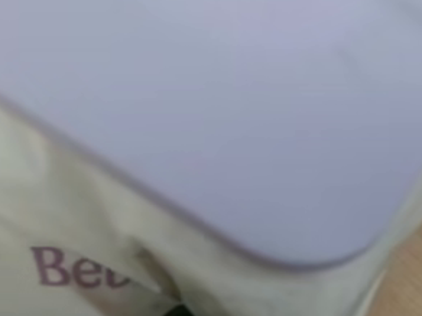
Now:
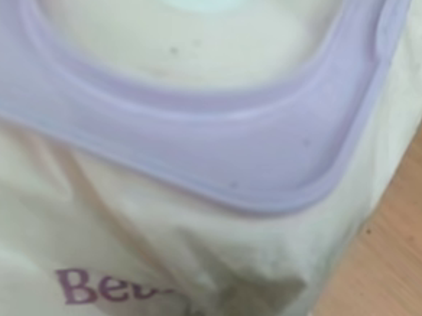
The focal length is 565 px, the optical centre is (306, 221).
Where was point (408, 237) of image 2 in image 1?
out of view
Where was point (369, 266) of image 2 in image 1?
out of view
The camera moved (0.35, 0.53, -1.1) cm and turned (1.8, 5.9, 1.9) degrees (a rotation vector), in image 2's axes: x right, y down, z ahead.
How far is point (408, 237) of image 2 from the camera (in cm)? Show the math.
Same point in image 1: out of view, so can't triangulate
Depth ≈ 19.1 cm
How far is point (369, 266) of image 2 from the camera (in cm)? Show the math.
Same point in image 1: out of view, so can't triangulate
Depth ≈ 17.8 cm
